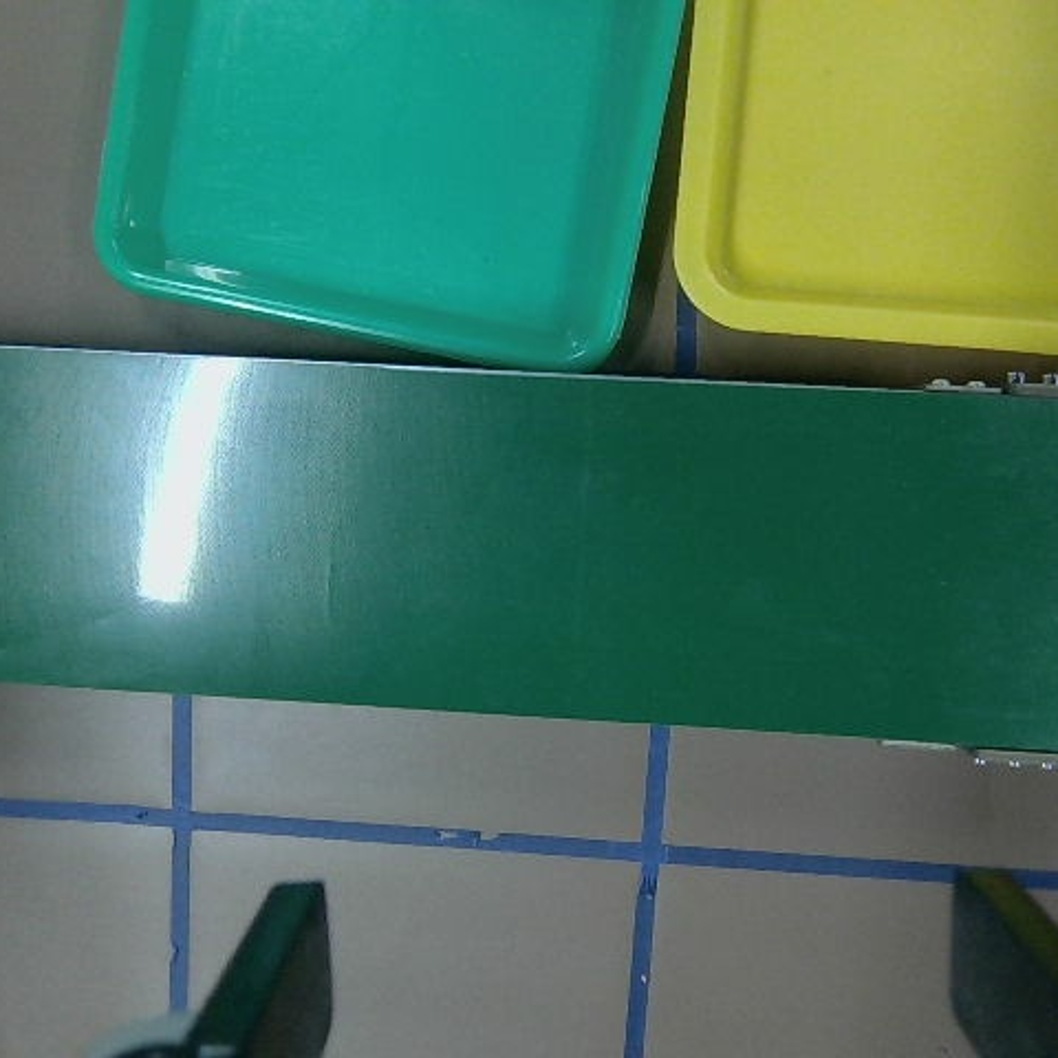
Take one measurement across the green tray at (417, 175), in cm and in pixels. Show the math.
Physical size ≈ 25.3 cm
Edge pixels: (114, 111), (647, 192)
Size in the image = √((647 - 114)² + (192 - 111)²) = 539 px
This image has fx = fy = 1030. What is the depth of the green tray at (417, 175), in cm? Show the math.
Distance = focal length × physical size / size in the image = 1030 × 25.3 / 539 = 48.3 cm
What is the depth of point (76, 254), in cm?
50.7
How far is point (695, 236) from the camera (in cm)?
46.3
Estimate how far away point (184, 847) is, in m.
0.540
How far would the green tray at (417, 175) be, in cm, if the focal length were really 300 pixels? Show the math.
Distance = focal length × physical size / size in the image = 300 × 25.3 / 539 = 14.1 cm
